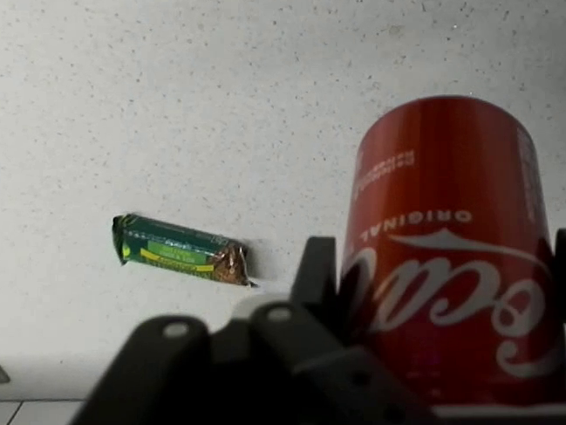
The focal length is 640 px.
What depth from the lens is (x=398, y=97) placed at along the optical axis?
441 millimetres

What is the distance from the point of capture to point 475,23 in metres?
0.395

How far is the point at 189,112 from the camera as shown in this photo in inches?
19.30

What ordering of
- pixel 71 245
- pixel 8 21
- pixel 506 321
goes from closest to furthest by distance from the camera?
pixel 506 321 < pixel 8 21 < pixel 71 245

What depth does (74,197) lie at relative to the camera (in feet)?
1.900

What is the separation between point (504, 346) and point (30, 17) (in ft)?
1.458

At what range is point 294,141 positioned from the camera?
0.485m

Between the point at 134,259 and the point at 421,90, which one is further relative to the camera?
the point at 134,259

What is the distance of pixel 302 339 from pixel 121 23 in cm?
39.4

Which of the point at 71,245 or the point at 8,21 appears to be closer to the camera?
the point at 8,21

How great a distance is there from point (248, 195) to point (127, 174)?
10.5 cm

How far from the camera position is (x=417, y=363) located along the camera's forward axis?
12.7cm

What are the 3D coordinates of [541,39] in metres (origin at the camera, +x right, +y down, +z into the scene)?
(0.164, -0.110, 0.391)

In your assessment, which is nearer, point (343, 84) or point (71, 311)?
point (343, 84)

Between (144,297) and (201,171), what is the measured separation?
7.20 inches

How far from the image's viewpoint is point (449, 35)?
1.325ft

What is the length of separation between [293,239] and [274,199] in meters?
0.045

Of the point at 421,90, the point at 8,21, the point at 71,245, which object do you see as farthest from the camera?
the point at 71,245

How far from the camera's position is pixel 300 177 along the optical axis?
0.506 metres

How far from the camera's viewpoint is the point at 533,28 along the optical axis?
38.8 centimetres

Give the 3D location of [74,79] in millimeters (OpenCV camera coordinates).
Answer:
(-158, -102, 497)

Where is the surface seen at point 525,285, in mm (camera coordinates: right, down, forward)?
(54, 16, 138)

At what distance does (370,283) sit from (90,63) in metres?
0.397
